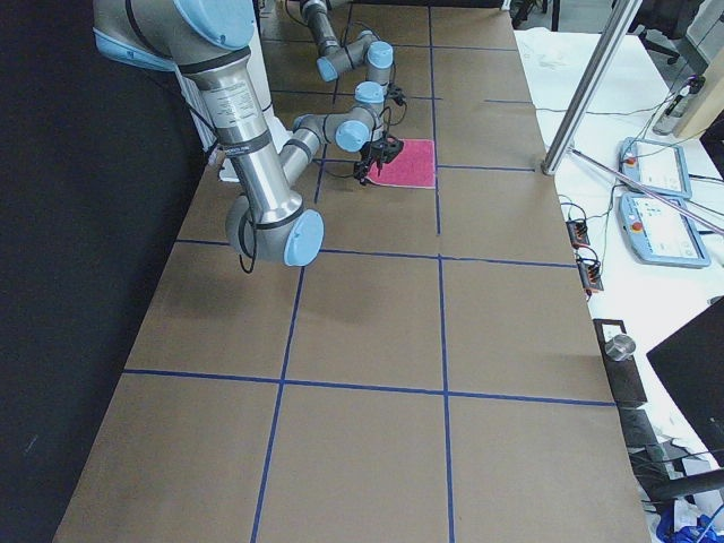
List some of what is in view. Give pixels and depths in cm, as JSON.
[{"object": "metal cylinder weight", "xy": [619, 347], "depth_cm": 107.9}, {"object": "black laptop", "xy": [690, 363], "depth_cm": 88.0}, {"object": "small orange connector box", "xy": [577, 229], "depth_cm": 137.7}, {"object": "aluminium frame post", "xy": [617, 41], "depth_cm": 104.9}, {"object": "black office chair", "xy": [672, 18], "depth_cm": 297.1}, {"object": "black flat plate", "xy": [625, 377], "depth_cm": 106.6}]
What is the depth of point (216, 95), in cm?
66.0
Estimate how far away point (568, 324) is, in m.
1.111
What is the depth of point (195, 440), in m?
0.942
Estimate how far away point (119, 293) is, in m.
1.166
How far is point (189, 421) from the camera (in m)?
0.966
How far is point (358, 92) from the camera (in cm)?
109.5
